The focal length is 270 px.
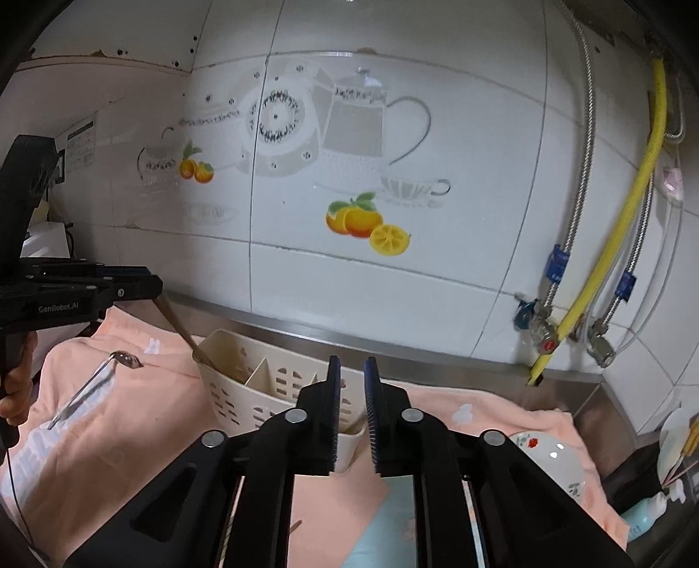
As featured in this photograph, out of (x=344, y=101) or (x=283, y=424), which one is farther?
(x=344, y=101)

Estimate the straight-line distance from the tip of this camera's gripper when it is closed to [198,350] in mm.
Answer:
199

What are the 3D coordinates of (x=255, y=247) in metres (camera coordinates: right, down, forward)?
(-0.122, -0.065, 0.334)

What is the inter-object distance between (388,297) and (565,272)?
0.817 feet

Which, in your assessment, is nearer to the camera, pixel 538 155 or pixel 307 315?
pixel 538 155

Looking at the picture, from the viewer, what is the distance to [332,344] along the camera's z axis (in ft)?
1.17

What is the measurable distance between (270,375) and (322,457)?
265 mm

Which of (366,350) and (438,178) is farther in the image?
(366,350)

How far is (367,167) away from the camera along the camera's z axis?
26.8 cm

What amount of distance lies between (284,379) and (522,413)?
364 mm

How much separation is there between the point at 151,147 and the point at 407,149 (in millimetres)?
370

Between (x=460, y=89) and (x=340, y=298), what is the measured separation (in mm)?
295

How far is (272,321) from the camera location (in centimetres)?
37.4

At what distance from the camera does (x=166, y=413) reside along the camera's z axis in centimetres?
30.5

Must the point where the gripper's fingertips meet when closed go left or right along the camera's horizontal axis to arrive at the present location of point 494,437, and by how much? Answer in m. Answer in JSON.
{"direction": "right", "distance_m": 0.038}

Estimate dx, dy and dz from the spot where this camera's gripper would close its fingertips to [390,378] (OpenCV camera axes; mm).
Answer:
(58, 77, 235)

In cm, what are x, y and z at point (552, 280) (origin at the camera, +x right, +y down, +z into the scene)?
(24.0, -2.0, 25.1)

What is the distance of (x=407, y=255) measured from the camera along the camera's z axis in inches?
12.10

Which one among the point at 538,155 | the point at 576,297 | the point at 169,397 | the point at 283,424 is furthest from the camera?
the point at 169,397

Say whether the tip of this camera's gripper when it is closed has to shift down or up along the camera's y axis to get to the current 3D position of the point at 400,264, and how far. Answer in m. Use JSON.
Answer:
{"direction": "up", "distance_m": 0.076}

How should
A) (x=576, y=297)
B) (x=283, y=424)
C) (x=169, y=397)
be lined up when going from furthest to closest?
(x=169, y=397) > (x=576, y=297) > (x=283, y=424)

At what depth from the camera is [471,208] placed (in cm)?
26.8

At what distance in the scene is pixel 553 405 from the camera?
34.6cm

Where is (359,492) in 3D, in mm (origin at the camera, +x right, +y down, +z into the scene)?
(14, 243, 272)

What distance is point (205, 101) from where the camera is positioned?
0.24 meters

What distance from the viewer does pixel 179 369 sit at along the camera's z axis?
1.217ft

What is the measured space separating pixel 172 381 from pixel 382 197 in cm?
41.4
